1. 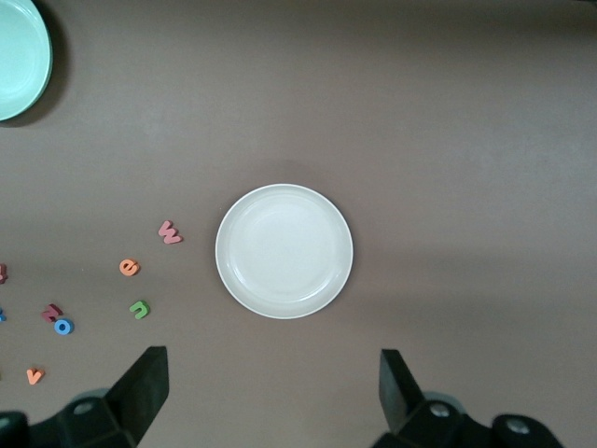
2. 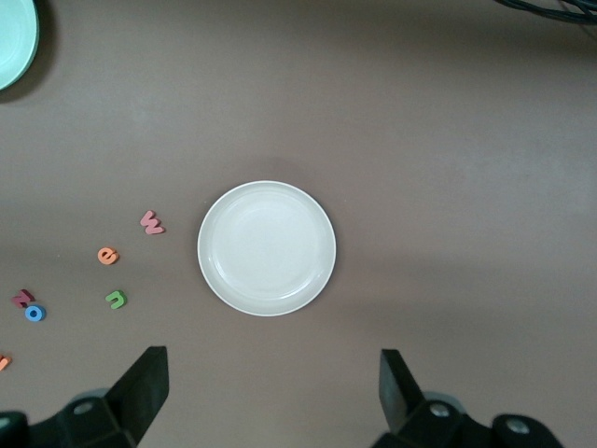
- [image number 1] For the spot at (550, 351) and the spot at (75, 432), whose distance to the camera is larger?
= spot at (550, 351)
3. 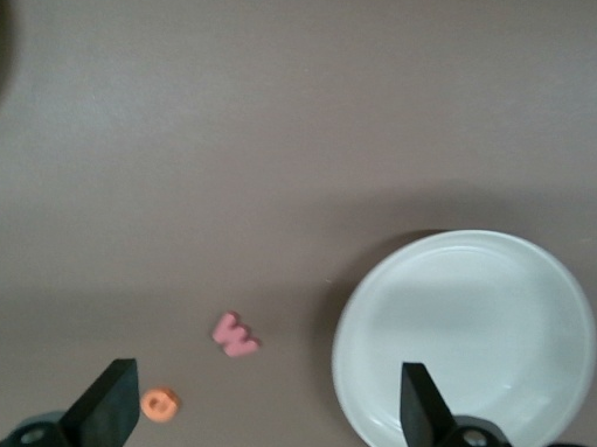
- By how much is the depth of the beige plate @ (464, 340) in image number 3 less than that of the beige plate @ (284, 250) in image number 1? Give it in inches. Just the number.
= 7.1
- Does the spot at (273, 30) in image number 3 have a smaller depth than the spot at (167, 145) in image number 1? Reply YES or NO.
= YES
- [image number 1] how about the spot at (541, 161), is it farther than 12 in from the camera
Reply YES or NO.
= YES
